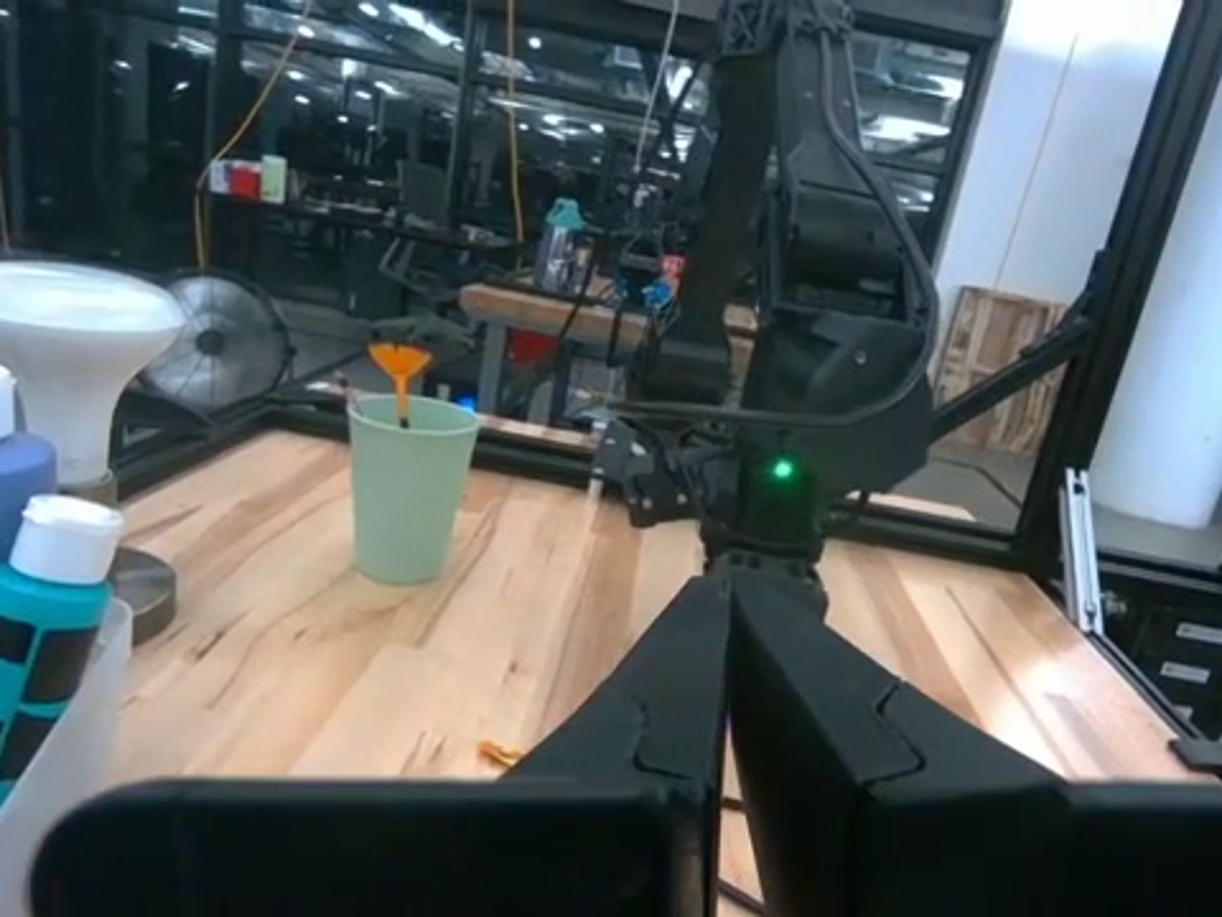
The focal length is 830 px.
Q: If the green cup were knocked straight sideways toward the closer of the photo's left and right edges, which edge would it head for, left or right?
A: Left
Q: Would you advise leaving a smaller empty area for the white cap at 64,546 than for the green cup on a desk?
A: Yes
Q: If x-coordinates increased from the right edge toward the left edge, would the green cup have a lower x-coordinate than the white cap at 64,546?
A: Yes
Q: If a depth map placed the white cap at 64,546 at the distance where the green cup really is, would the mapped distance for the white cap at 64,546 be too low or too high?
A: Too high
Q: If a robot cleared objects in order of distance from the camera, farthest first, would the white cap at 64,546 be cleared before the green cup?
A: No
Q: Claim one: the green cup is bigger than the white cap at 64,546. Claim two: the white cap at 64,546 is bigger than the green cup. Which claim is false, claim one or claim two?
A: Claim two
